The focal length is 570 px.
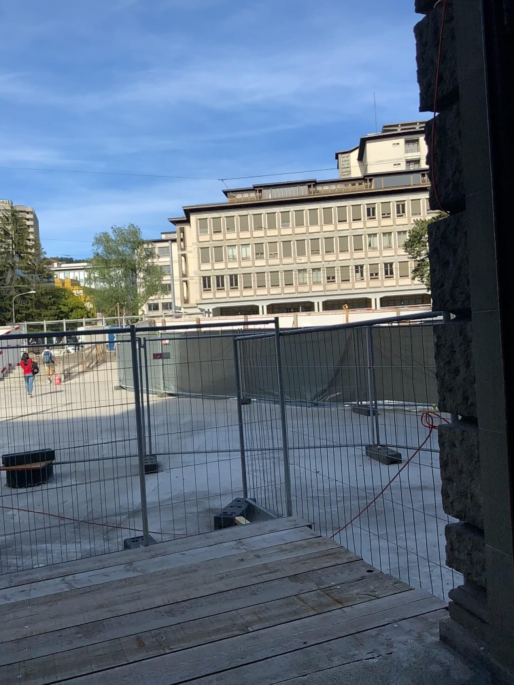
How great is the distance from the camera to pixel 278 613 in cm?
326

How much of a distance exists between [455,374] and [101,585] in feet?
8.83

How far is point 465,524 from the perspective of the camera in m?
2.69

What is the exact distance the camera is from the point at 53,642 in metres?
3.11

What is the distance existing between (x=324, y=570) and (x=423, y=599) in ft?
2.48

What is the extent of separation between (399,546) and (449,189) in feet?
10.8

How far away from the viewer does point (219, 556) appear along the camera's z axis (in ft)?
13.7

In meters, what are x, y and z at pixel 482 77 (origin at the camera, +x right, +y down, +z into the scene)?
(0.83, -0.94, 2.09)

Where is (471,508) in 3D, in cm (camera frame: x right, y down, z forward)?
(99, 80, 264)

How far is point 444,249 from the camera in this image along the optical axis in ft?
8.84

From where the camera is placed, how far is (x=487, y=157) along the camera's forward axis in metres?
2.18

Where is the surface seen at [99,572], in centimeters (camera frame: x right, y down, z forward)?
(-110, 167, 401)

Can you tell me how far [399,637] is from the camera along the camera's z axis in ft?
9.61

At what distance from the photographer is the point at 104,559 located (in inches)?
169

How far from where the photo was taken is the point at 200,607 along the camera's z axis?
11.1 feet
